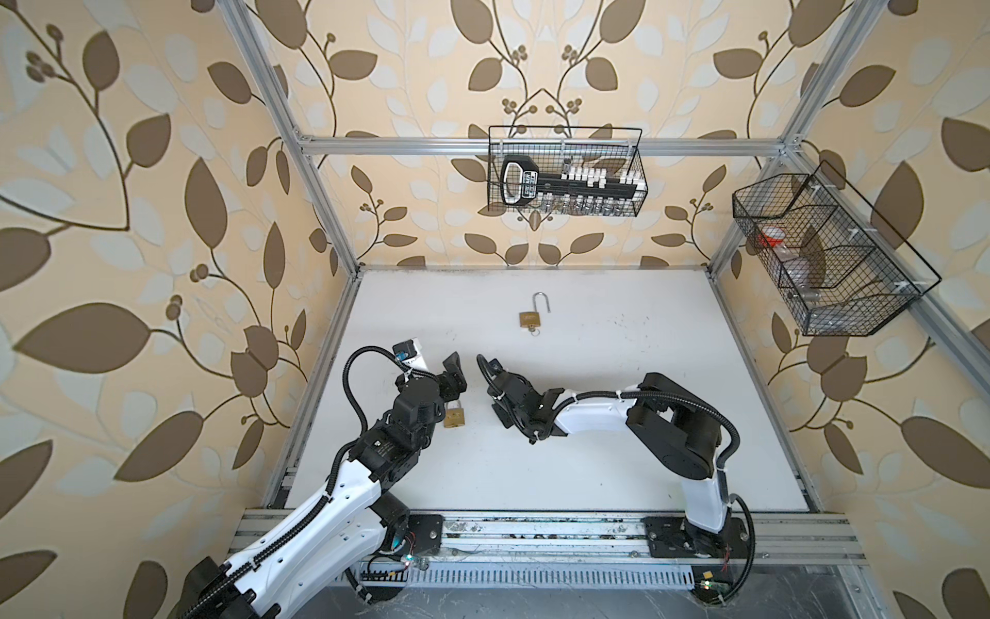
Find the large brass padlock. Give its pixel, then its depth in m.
(527, 318), 1.084 m
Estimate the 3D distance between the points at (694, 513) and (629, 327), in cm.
54.3
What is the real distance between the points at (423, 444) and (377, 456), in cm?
8.0
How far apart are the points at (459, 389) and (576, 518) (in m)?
0.37
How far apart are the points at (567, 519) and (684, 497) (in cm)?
27.6
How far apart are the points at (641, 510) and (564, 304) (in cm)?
56.0
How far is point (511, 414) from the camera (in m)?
0.72
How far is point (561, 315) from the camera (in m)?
1.10
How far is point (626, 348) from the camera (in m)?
1.04
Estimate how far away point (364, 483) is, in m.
0.53
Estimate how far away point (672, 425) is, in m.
0.53
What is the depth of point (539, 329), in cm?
106.8
